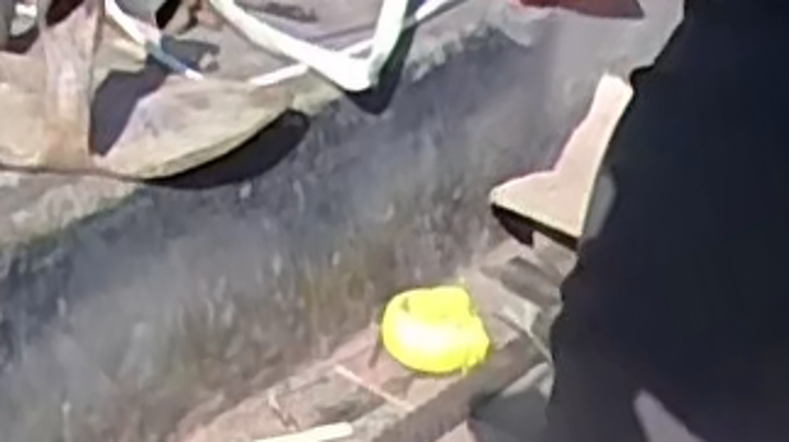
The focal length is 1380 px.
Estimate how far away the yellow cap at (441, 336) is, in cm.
83.6
